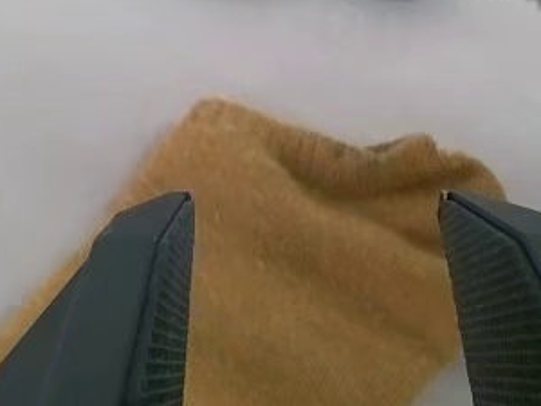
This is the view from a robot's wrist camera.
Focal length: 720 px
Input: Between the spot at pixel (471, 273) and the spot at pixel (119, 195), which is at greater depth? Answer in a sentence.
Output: The spot at pixel (119, 195) is deeper.
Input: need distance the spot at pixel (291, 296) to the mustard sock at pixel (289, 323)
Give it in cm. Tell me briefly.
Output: 0.7 cm or so.
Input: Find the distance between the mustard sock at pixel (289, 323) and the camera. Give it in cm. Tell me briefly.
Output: Roughly 16.9 cm from the viewpoint.
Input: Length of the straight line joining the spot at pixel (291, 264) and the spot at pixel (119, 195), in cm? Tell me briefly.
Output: Around 4.7 cm.
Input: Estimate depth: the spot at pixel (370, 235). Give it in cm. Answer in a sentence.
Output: It's about 18.6 cm away.
